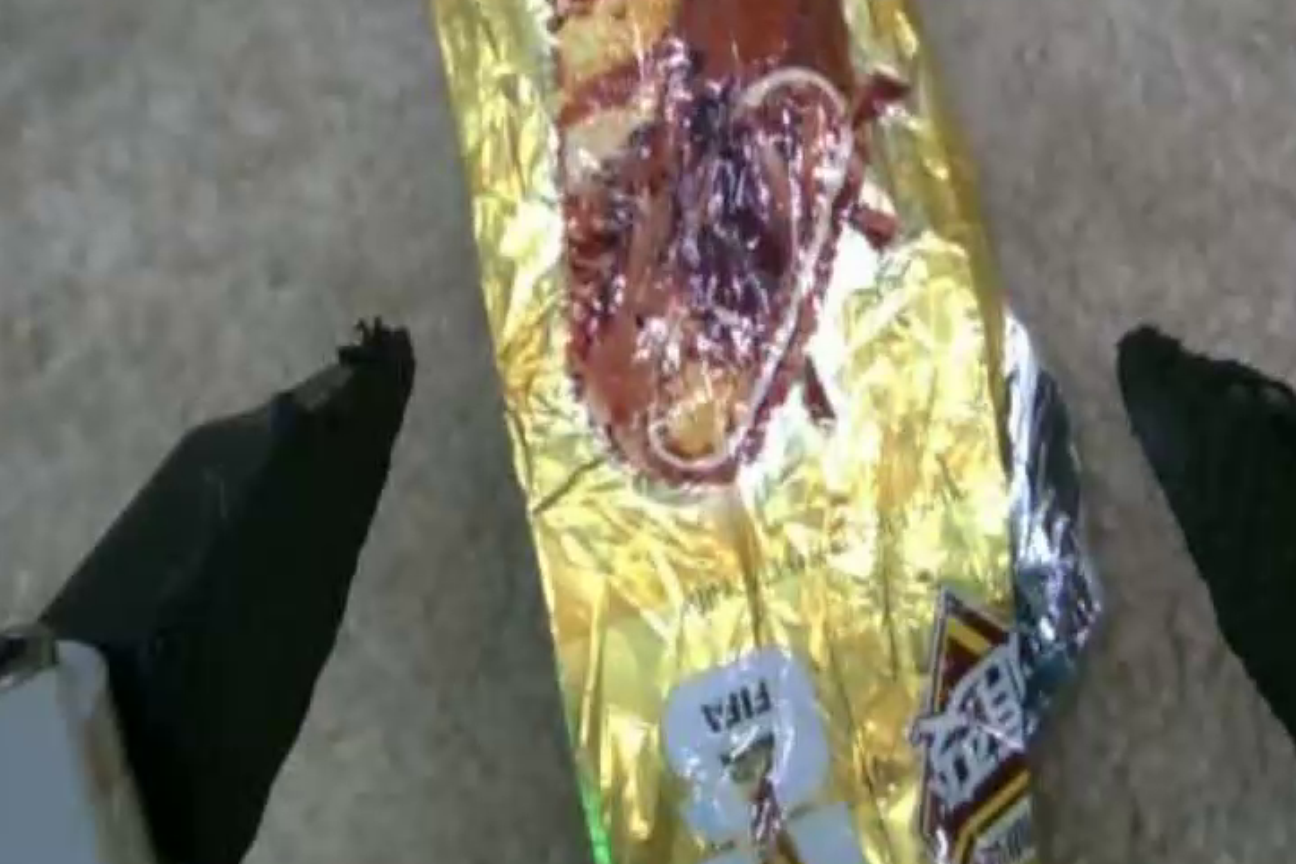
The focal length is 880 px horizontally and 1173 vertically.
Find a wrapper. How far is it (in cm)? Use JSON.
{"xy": [796, 456], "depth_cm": 12.1}
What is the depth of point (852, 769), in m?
0.11
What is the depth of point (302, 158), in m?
0.15
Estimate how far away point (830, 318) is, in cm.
12.4
